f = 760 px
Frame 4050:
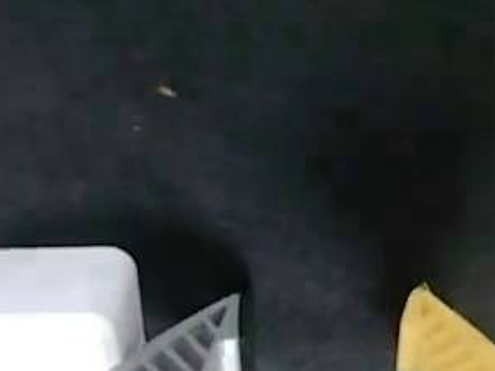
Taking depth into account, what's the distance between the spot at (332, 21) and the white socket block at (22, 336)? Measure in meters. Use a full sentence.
A straight line from the spot at (332, 21) to the white socket block at (22, 336) would be 0.074 m long.

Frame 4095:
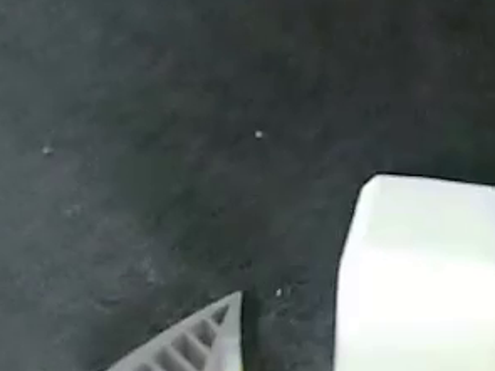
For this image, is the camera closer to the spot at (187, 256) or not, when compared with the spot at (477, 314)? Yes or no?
no

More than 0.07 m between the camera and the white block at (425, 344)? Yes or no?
yes

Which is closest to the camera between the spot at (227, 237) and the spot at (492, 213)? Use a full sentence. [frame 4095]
Weighing the spot at (227, 237) against the spot at (492, 213) for camera distance, the nearer is the spot at (492, 213).

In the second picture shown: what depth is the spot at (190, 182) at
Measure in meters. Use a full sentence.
The scene depth at the spot at (190, 182) is 0.152 m.

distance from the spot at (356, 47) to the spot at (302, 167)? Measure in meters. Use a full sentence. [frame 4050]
The real-world distance between the spot at (356, 47) and the spot at (302, 167) is approximately 0.023 m.

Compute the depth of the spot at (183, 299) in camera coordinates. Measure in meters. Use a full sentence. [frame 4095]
The spot at (183, 299) lies at roughly 0.160 m from the camera.

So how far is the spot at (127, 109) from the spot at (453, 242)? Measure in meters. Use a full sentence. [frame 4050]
The spot at (127, 109) and the spot at (453, 242) are 0.063 m apart.

